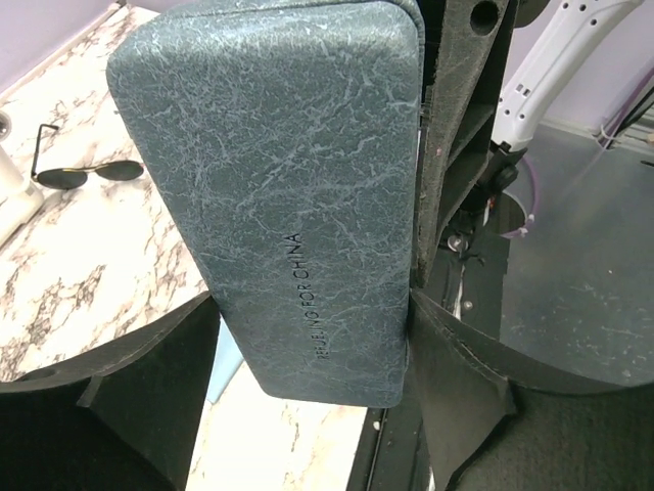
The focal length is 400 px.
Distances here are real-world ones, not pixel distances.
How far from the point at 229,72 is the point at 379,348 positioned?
10.2cm

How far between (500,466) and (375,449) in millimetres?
417

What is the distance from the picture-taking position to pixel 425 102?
121 mm

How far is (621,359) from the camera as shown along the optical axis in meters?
0.527

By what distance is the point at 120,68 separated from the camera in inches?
3.28

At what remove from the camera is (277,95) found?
83mm

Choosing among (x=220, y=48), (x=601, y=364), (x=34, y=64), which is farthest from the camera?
(x=34, y=64)

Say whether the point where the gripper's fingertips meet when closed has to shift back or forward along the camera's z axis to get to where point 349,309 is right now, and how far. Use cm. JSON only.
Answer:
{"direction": "back", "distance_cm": 1.8}

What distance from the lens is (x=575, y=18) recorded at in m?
0.402

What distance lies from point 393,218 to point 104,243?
21.24 inches

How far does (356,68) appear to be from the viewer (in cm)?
7.8

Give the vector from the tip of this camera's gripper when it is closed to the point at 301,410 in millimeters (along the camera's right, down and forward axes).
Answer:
(-26, 163, 305)

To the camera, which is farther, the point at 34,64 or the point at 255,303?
the point at 34,64

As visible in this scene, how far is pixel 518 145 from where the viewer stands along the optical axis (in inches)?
19.46

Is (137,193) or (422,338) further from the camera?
(137,193)

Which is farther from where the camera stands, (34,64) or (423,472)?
(34,64)

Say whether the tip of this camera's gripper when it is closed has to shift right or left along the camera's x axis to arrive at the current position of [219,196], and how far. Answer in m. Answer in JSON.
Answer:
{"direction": "left", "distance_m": 0.022}

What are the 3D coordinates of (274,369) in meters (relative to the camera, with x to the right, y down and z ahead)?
(-0.023, 0.048, 0.163)

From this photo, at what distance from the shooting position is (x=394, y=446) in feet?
1.460

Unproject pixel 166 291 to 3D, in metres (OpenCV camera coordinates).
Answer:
(-0.211, 0.052, 0.511)

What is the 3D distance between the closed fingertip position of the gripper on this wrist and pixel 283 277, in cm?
2.8

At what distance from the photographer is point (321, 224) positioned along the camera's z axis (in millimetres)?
108

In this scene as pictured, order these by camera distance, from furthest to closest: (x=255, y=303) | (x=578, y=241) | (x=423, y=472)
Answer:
(x=578, y=241) > (x=423, y=472) > (x=255, y=303)

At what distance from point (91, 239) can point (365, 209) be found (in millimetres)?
548

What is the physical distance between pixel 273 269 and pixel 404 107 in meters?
0.062

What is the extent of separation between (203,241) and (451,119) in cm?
8.2

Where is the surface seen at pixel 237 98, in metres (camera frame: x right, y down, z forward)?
(-0.020, -0.032, 0.085)
